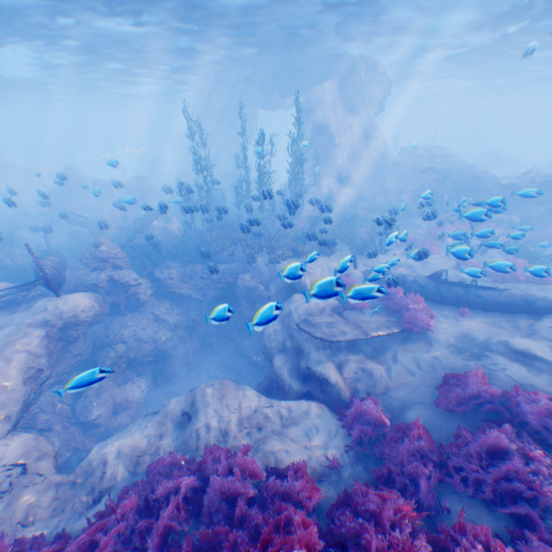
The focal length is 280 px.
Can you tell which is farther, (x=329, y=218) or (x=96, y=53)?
(x=96, y=53)

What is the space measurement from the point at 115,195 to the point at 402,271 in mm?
26332

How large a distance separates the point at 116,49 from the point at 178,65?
582 cm

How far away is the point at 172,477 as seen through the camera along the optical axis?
223 inches

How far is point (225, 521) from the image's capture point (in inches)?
190

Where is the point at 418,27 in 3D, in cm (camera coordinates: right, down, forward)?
(935, -1630, 1808)

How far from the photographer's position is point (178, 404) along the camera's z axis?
8250mm

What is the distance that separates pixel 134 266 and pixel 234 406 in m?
9.78

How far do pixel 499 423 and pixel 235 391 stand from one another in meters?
6.49

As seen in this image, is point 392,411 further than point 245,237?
No

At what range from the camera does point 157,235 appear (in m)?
18.3

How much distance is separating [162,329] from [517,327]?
47.1 ft

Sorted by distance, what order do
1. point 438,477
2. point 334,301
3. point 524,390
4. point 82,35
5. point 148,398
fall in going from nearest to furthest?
point 438,477 → point 524,390 → point 334,301 → point 148,398 → point 82,35

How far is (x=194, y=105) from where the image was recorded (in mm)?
35000

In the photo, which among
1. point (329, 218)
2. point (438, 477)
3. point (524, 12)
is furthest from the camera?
point (524, 12)

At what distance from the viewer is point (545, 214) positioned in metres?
18.2

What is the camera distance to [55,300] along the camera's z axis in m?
10.6

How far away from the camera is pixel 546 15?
16891 millimetres

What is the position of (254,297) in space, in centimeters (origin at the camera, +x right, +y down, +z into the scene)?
(-110, 110, 1385)

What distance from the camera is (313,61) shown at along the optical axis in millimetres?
23938

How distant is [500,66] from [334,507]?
138 ft

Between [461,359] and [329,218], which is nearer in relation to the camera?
[461,359]

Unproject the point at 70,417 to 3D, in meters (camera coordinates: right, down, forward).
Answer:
(-7.39, 5.10, 9.91)
